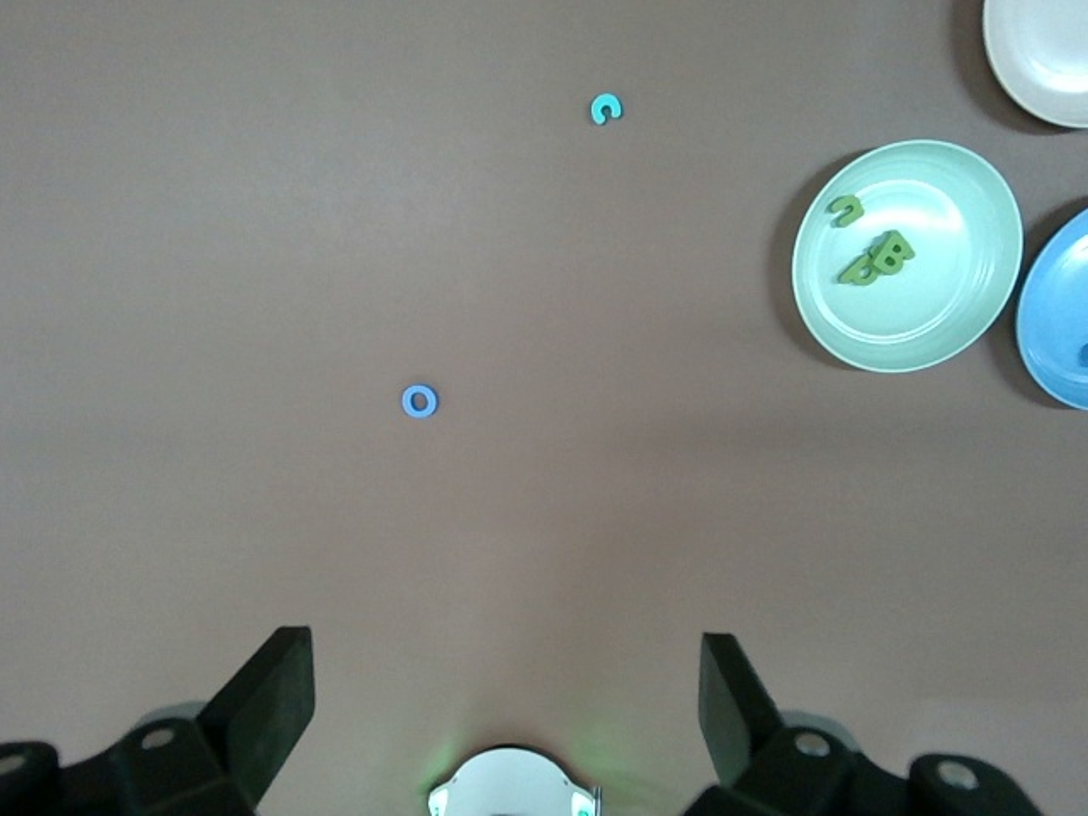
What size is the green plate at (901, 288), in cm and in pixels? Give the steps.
Physical span ≈ 19.4 cm
Opposite edges: (831, 180), (981, 330)
Span in pixels = √((981 − 831)² + (330 − 180)²) = 212 px
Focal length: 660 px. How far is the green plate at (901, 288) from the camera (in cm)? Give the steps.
Depth = focal length × physical span / span in pixels = 660 × 19.4 / 212 = 60.4 cm
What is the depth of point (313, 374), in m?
0.636
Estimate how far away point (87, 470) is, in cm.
66.6
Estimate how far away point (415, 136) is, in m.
0.578
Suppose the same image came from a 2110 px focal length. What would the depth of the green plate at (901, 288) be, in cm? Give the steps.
Depth = focal length × physical span / span in pixels = 2110 × 19.4 / 212 = 193.1 cm
